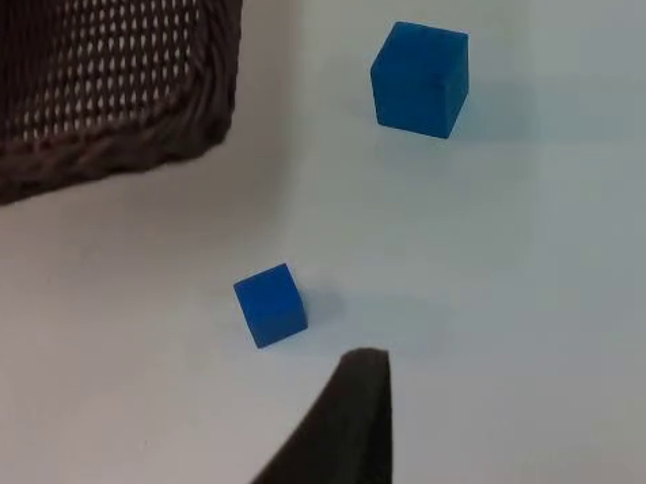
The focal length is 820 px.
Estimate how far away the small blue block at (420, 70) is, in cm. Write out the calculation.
Real size ≈ 6.6 cm
Edges: (409, 130), (429, 28)
Size in the image = √((429 − 409)² + (130 − 28)²) = 104 px
Distance from the camera = focal length × real size / size in the image = 820 × 6.6 / 104 = 52.0 cm
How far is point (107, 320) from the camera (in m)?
0.454
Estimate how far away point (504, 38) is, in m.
0.592
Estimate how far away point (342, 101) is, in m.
0.559
